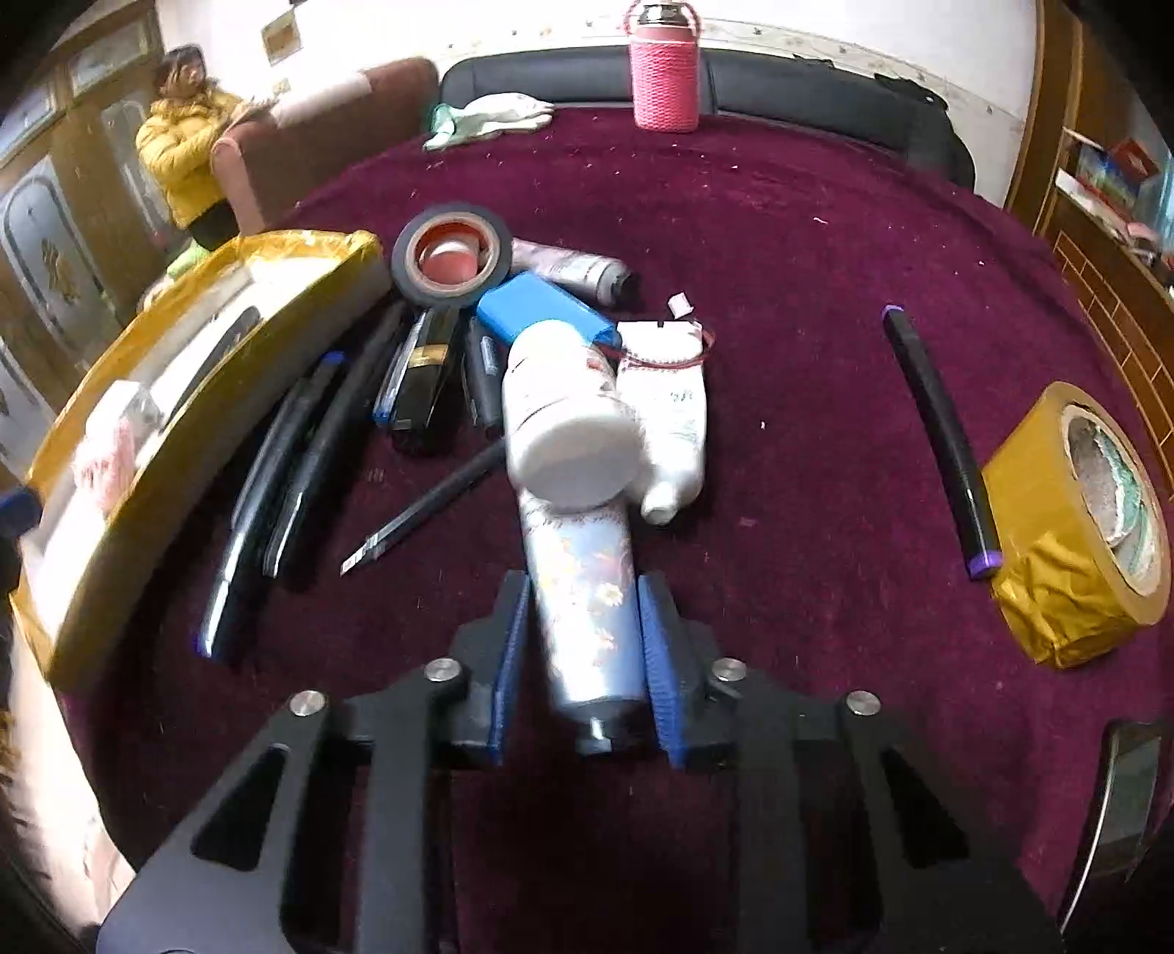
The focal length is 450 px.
If two balls were rolled at equal speed straight from the camera, one to the white bottle at column 572, row 439 and one to the black tape roll, which object would be hit later, the white bottle at column 572, row 439 or the black tape roll?
the black tape roll
If the camera were focused on the white bottle at column 572, row 439, would switching to the black tape roll mean focusing nearer?
no
Starting a slow upward pan at the bottom of the picture, which would a viewer see before the other: the white bottle at column 572, row 439 or the black tape roll?
the white bottle
